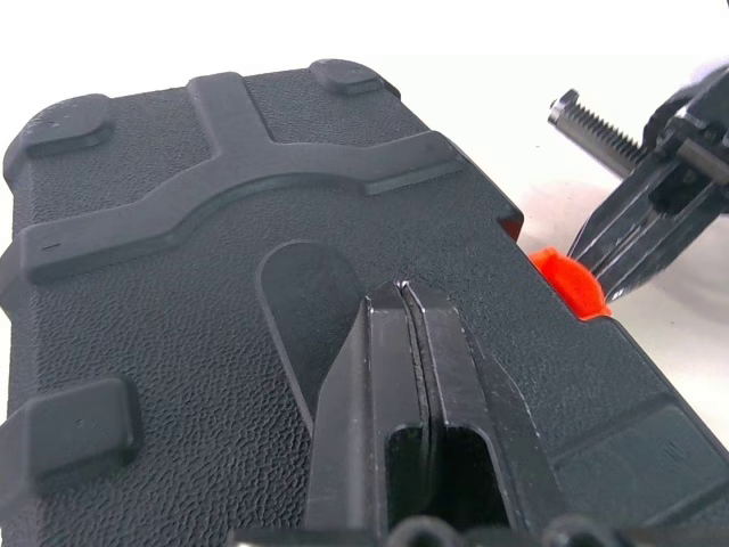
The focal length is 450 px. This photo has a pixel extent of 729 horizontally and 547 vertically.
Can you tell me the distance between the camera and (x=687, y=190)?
15.1 centimetres

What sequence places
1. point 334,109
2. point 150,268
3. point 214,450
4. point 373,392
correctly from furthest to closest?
point 334,109, point 150,268, point 214,450, point 373,392

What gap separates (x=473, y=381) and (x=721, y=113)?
0.14 metres

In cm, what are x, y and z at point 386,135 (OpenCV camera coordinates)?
(0.8, -4.7, 14.9)

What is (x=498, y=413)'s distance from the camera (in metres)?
0.06

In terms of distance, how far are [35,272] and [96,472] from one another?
52mm

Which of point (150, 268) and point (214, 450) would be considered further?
point (150, 268)

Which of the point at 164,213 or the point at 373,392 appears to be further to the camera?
the point at 164,213

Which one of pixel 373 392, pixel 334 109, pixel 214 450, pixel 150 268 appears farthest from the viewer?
pixel 334 109

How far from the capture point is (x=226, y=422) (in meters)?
0.09

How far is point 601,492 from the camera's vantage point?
0.09 m

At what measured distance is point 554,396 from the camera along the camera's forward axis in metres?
0.10

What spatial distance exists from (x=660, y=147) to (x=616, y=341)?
8.5 cm

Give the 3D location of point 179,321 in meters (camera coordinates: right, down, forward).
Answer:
(-0.041, 0.010, 0.102)

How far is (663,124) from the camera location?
156 millimetres

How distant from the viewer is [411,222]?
127 millimetres

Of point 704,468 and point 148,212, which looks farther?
point 148,212

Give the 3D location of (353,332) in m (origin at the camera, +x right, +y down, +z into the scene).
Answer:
(-0.001, 0.009, 0.075)

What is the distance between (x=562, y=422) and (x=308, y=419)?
0.182 ft

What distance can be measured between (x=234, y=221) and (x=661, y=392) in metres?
0.11

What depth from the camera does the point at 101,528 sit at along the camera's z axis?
0.254 ft

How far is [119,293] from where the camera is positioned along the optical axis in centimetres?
10.6

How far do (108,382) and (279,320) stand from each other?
0.04m
